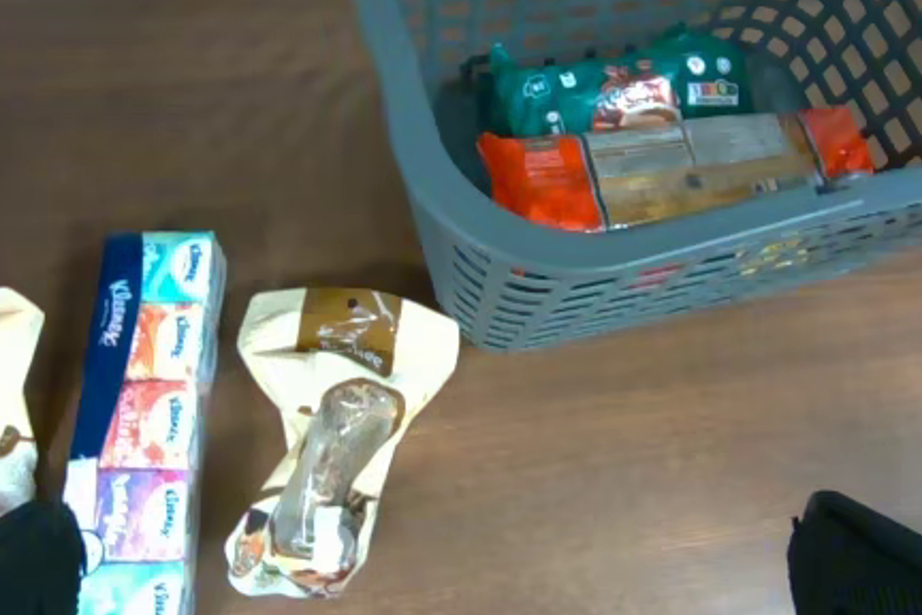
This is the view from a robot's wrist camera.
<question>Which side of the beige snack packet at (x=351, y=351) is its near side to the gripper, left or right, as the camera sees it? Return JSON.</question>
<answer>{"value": "right"}</answer>
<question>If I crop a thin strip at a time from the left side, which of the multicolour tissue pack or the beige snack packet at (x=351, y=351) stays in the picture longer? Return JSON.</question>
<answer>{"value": "the beige snack packet"}</answer>
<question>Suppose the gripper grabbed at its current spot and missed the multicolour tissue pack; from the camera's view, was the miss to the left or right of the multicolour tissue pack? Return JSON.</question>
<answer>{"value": "right"}</answer>
